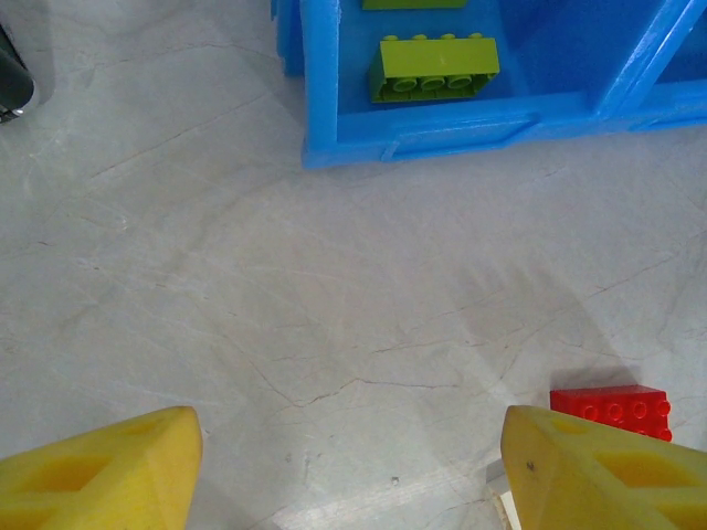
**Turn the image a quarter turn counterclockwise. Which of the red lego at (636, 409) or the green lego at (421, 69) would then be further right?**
The red lego.

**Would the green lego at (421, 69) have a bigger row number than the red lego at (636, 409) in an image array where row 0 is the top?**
No.

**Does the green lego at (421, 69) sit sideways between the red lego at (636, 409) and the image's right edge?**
No.

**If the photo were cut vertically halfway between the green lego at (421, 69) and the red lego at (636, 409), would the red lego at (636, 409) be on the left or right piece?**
Right.

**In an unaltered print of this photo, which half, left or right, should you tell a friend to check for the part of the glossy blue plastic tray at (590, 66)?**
Right.

